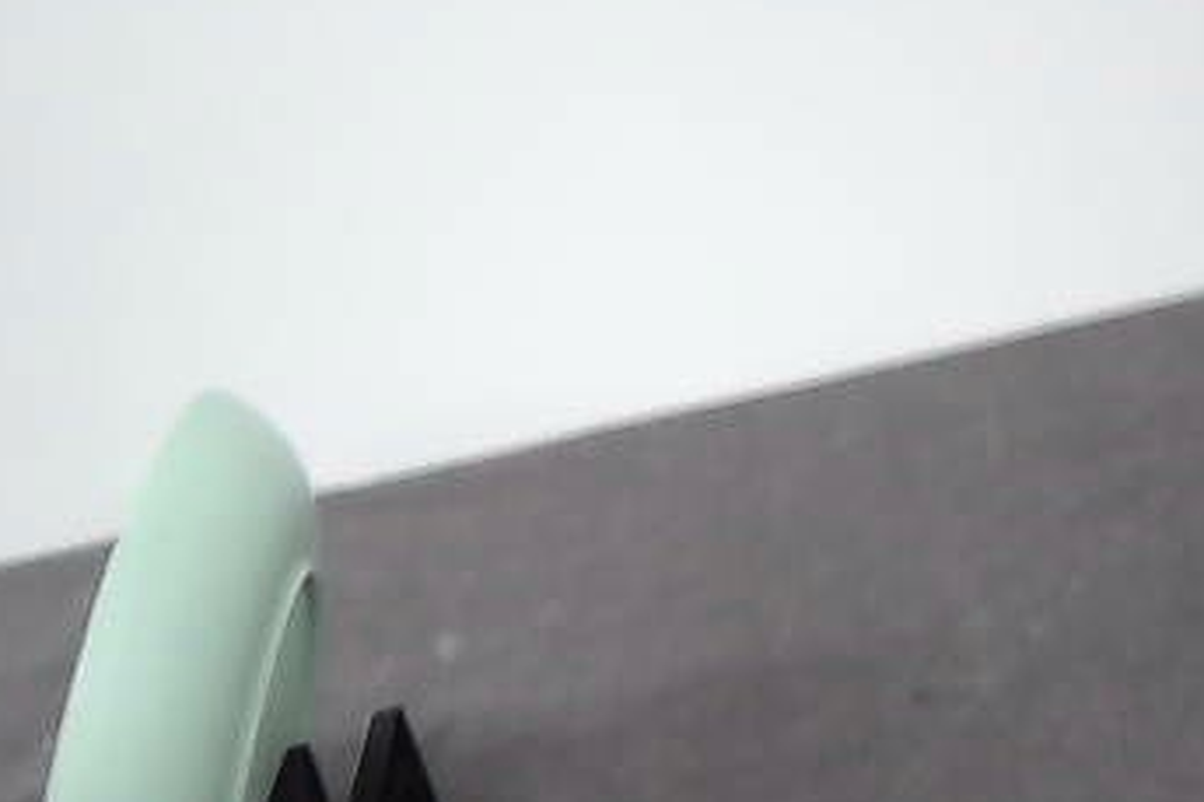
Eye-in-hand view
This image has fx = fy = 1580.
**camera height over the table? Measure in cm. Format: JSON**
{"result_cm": 29.6}

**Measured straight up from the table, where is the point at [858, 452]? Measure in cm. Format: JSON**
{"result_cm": 0.0}

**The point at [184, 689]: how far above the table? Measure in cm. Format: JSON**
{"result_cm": 15.6}

